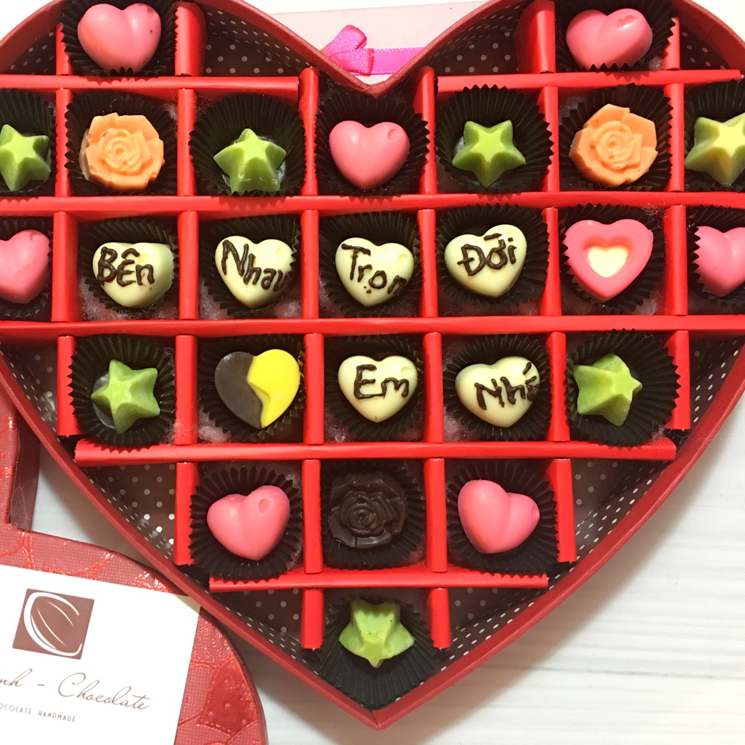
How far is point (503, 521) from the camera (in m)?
0.280
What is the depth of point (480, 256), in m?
0.283
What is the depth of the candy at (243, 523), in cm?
28.8
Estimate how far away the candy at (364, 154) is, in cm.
29.7
